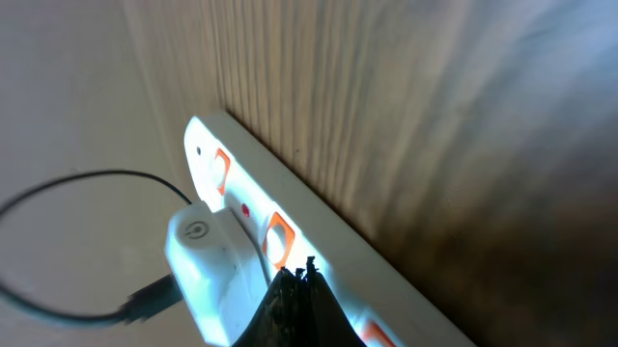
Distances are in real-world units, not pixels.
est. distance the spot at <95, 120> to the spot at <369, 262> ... 416 mm
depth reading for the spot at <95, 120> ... 391 mm
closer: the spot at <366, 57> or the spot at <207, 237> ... The spot at <366, 57>
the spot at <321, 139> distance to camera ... 115 mm
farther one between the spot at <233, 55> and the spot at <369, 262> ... The spot at <233, 55>
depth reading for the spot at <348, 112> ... 97 mm
